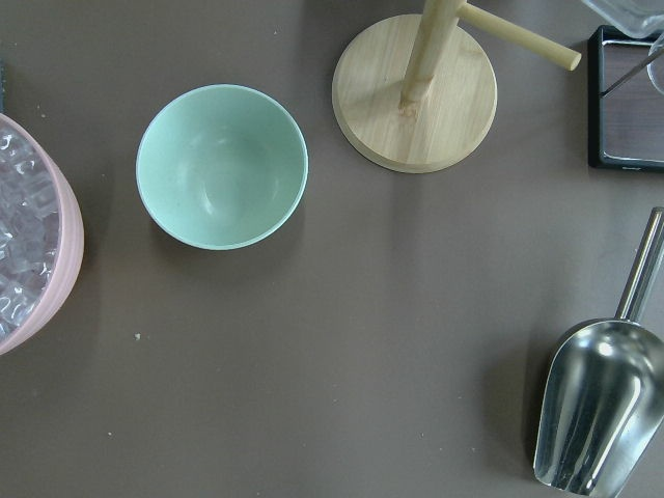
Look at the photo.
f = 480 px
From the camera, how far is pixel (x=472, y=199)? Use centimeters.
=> Its depth is about 43.1cm.
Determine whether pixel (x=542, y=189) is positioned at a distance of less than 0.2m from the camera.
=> No
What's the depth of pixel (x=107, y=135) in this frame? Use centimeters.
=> Roughly 43.8cm.
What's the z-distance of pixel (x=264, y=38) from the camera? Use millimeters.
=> Depth: 452mm.
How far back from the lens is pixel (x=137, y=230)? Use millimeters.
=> The depth is 425mm.
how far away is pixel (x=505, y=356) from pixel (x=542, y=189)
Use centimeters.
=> approx 15.3cm
